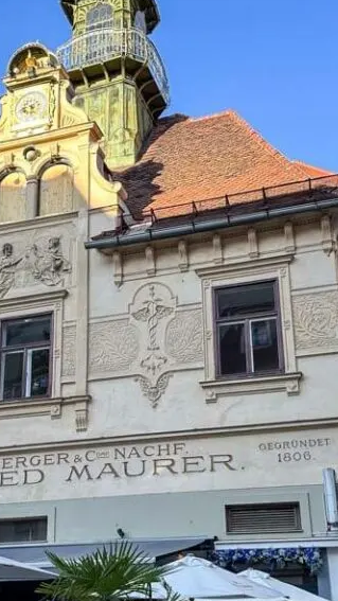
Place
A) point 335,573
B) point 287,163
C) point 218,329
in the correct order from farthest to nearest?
point 287,163 > point 218,329 > point 335,573

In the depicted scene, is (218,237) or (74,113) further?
(74,113)

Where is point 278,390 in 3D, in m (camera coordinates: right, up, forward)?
(1.82, -1.51, 13.24)

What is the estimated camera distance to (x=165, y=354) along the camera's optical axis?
14.1 m

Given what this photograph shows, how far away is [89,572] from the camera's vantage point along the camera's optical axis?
23.4ft

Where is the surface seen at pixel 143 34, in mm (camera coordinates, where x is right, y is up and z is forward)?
(-740, 7469, 23080)

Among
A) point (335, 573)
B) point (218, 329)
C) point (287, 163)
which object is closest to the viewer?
point (335, 573)

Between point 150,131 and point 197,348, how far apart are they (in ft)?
31.0

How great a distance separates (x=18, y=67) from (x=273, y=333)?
9.05 meters

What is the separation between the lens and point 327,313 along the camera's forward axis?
13568 millimetres

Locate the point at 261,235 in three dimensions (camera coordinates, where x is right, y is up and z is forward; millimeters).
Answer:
(1634, 1138, 14371)

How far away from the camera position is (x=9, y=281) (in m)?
15.6

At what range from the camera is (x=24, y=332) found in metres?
15.3

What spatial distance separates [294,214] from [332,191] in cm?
93

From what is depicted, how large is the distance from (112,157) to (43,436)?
8.51m

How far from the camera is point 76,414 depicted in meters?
14.0

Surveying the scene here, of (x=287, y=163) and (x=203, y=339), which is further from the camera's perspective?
(x=287, y=163)

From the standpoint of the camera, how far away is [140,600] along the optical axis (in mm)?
11263

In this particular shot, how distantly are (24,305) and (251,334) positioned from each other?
4488 millimetres

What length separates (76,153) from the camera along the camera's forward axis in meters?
16.6

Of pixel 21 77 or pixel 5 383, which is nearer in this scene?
pixel 5 383

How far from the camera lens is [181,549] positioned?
1162cm

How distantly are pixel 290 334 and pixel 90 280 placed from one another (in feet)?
13.1
